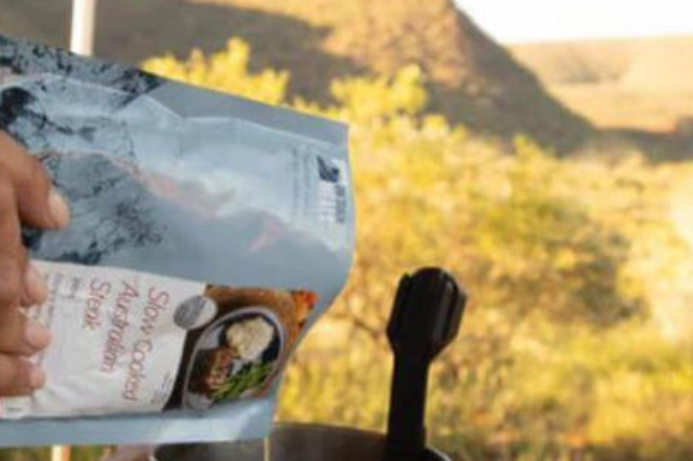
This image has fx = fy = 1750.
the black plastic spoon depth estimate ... 784 millimetres.
